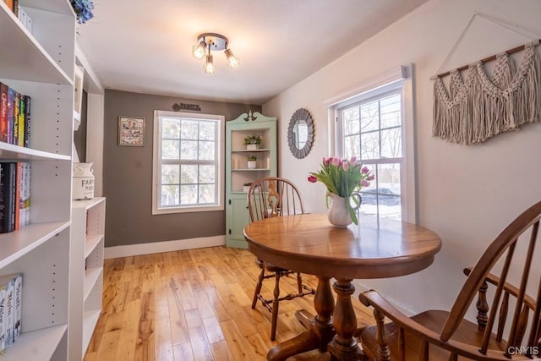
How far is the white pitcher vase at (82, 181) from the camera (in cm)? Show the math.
Edges: (83, 162), (83, 199)
Actual size ≈ 28.2 cm
Apparent size = 199 - 162 = 37 px
Focal length ≈ 250 px
Distance = focal length × actual size / apparent size = 250 × 28.2 / 37 = 190.5 cm
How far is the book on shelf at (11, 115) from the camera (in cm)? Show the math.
Edges: (11, 88), (10, 143)
Actual size ≈ 20.4 cm
Apparent size = √((11 - 10)² + (143 - 88)²) = 55 px
Distance = focal length × actual size / apparent size = 250 × 20.4 / 55 = 92.7 cm
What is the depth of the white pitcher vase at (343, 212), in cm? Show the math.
Edges: (338, 196), (339, 227)
Actual size ≈ 18.9 cm
Apparent size = √((339 - 338)² + (227 - 196)²) = 31 px
Distance = focal length × actual size / apparent size = 250 × 18.9 / 31 = 152.4 cm
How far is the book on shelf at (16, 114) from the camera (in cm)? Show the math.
Edges: (17, 92), (15, 144)
Actual size ≈ 20.0 cm
Apparent size = √((17 - 15)² + (144 - 92)²) = 52 px
Distance = focal length × actual size / apparent size = 250 × 20.0 / 52 = 96.2 cm
